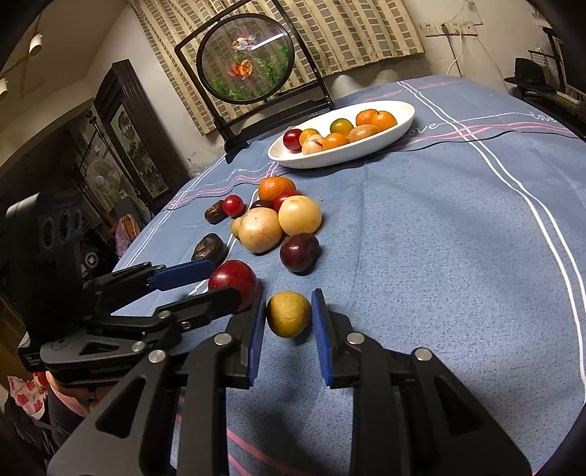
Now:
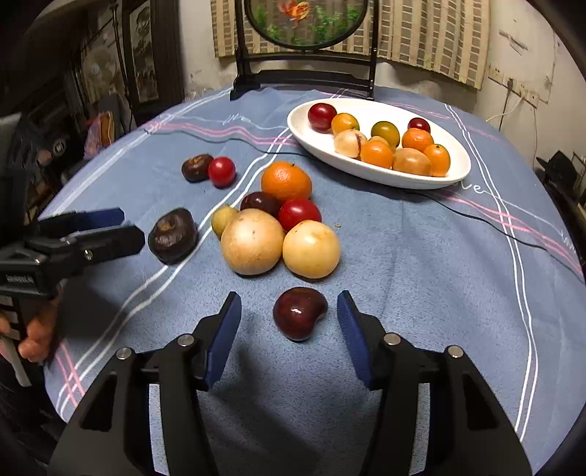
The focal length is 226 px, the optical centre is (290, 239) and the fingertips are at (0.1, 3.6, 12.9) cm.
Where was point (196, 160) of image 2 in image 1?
[213, 207]
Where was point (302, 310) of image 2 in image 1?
[298, 245]
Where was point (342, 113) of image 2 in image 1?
[305, 129]
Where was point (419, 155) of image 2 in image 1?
[365, 126]
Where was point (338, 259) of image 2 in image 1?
[319, 213]
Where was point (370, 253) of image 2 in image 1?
[345, 203]
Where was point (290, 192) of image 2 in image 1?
[278, 192]
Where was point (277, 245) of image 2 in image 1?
[275, 222]
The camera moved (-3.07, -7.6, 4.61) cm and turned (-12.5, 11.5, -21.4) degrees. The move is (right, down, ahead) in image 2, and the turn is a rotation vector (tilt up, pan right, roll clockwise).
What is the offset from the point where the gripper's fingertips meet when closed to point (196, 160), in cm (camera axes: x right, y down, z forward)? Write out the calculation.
Match in image 1: (213, 207)
Lens distortion: too large to triangulate
Depth ≈ 23.6 cm
Right of the camera ≈ -11.0 cm
Down from the camera ≈ -9.2 cm
From the fingertips = (right, down, depth) − fingertips = (-11.0, -9.2, 23.6) − (0.1, 3.6, 12.9) = (-11.1, -12.8, 10.7) cm
Would closing now pinch that exact spot? no
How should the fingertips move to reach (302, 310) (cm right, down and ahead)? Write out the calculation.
Match in image 1: (298, 245)
Lens distortion: small
Corrected for the turn = (298, 245) rotated by (12.5, -11.5, 21.4) degrees = (259, 190)
Parallax in y = 190 − 310 = -120 px
Pixels from centre = 190 − 239 = -49 px
Depth = (focal length × move down − pixels from centre × move ahead) / parallax = (226 × (-7.6) − (-49) × 4.61) / (-120) = (-1717.6 − (-225.89)) / (-120) = -1491.71 / (-120) = 12.4 cm
Right of the camera ≈ 0.7 cm
Down from the camera ≈ 4.1 cm
From the fingertips = (right, down, depth) − fingertips = (0.7, 4.1, 12.4) − (0.1, 3.6, 12.9) = (0.6, 0.5, -0.5) cm
Would closing now pinch that exact spot? yes
